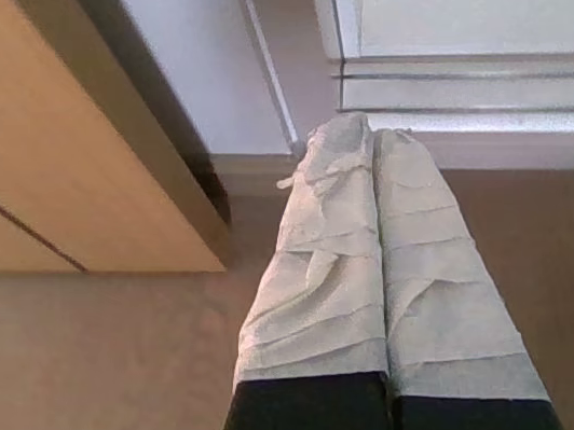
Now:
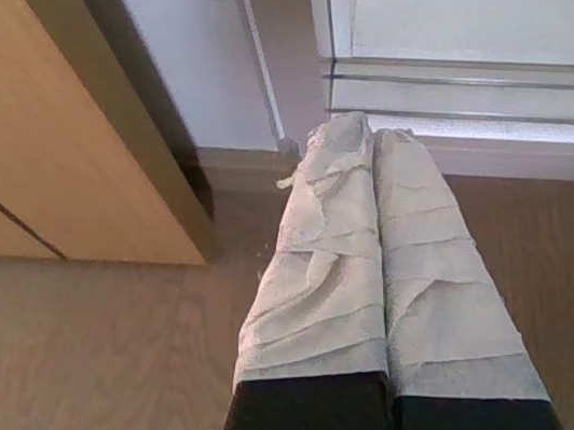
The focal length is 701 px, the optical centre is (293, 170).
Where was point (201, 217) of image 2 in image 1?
[217, 223]
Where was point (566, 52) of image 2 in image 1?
out of view
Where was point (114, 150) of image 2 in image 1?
[126, 161]
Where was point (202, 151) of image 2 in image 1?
[216, 158]
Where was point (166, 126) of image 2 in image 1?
[178, 135]
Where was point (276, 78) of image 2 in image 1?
[285, 81]
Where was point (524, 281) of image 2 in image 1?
[545, 273]
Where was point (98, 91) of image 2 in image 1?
[107, 103]
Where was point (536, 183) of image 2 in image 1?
[553, 174]
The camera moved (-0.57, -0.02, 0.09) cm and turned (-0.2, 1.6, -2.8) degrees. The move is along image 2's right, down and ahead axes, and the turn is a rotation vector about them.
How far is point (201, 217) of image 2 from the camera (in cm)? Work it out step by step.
Same point in image 1: (217, 223)
Lens distortion: small
With the camera's turn undone = (217, 223) rotated by (0.2, -1.6, 2.8) degrees = (195, 216)
Parallax in x = 195 - 201 = -6 px, too small to triangulate
Depth by eye ≈ 68.9 cm
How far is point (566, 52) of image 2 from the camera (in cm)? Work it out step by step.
Same point in image 1: out of view, so can't triangulate
Depth by eye ≈ 73.4 cm
